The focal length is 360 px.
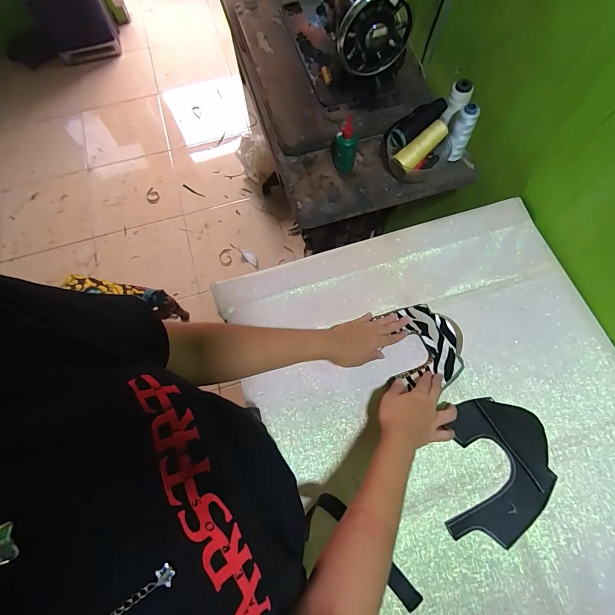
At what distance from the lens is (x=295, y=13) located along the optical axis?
904 mm

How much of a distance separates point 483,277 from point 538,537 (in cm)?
40.3

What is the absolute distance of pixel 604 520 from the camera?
1.644 ft

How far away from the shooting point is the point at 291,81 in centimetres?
80.4

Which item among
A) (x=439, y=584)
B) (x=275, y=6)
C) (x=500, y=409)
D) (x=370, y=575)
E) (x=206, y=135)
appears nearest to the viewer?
(x=370, y=575)

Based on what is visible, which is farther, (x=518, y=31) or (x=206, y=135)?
(x=206, y=135)

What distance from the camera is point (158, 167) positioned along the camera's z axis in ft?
5.58

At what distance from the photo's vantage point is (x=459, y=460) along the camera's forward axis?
1.750 feet

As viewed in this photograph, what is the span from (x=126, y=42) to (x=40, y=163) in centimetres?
114.8

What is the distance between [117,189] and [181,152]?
36.3 cm

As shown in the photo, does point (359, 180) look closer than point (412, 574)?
No

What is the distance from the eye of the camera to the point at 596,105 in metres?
0.51

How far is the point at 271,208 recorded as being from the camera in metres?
1.65

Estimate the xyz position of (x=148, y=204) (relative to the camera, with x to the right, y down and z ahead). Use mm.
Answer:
(-724, -471, 1624)

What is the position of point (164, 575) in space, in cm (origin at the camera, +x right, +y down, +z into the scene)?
(-7.0, 13.1, 17.4)

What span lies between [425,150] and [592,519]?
0.66 meters

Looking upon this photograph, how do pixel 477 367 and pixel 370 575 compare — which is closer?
pixel 370 575

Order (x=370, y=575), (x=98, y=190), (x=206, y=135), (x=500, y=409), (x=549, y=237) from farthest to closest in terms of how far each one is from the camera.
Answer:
(x=206, y=135)
(x=98, y=190)
(x=549, y=237)
(x=500, y=409)
(x=370, y=575)

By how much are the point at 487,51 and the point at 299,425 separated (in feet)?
2.55

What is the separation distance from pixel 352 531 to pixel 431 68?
953 mm

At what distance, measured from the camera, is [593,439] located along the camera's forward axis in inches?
21.13

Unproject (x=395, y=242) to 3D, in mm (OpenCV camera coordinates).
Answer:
(165, -123, 668)

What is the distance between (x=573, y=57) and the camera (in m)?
0.54
